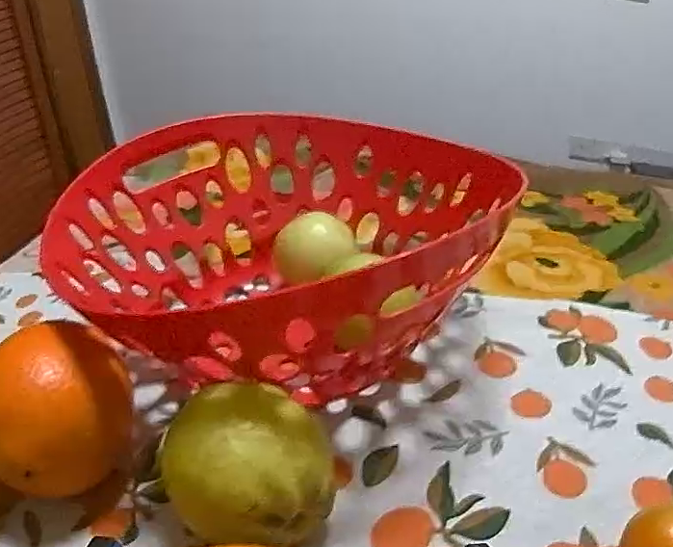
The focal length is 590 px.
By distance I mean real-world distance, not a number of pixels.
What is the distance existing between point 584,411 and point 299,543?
152 millimetres

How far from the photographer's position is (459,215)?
32.5 centimetres

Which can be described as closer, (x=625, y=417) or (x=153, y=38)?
(x=625, y=417)

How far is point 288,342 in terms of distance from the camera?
0.21 metres

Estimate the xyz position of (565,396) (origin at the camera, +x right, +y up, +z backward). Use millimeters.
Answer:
(116, -57, -277)

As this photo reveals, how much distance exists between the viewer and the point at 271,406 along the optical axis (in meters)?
0.20

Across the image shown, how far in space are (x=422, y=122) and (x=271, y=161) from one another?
6.043 ft

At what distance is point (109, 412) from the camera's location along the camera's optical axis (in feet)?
0.74

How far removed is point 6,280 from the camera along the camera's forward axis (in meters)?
0.45

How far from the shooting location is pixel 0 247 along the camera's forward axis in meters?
1.14

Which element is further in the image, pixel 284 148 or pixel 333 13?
pixel 333 13

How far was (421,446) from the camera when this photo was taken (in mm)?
256

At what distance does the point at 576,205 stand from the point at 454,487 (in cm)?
102.6

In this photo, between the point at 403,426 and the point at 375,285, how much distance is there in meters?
0.10

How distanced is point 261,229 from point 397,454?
0.19 meters

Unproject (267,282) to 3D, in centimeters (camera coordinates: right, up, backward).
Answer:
(-4.6, -0.6, -39.1)

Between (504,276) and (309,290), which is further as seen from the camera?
(504,276)

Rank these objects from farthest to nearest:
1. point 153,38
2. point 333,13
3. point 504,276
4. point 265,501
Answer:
point 153,38 → point 333,13 → point 504,276 → point 265,501

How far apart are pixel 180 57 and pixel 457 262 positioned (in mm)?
2265

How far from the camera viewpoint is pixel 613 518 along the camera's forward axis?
0.21m

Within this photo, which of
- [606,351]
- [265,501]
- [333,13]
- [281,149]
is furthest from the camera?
[333,13]

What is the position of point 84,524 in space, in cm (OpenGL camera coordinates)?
(-11.1, -10.7, -22.6)

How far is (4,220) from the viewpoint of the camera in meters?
1.15
